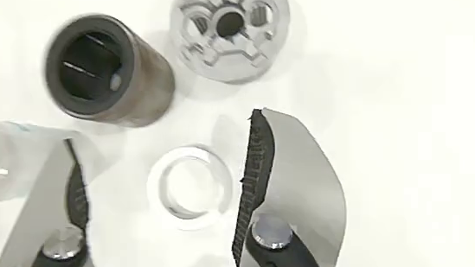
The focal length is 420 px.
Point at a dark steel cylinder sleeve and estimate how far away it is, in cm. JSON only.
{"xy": [103, 74], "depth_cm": 24.3}
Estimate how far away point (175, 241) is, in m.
0.257
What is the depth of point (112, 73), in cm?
25.0
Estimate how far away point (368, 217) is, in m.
0.235
